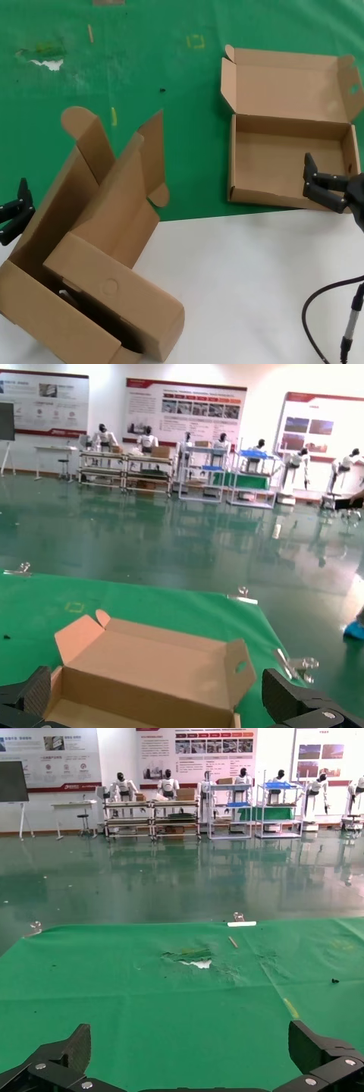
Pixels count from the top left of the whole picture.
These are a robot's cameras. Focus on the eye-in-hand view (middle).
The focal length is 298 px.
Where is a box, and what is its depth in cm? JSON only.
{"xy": [152, 668], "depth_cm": 47.2}
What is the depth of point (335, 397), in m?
4.924
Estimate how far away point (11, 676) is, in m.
0.459
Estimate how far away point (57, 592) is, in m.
0.726
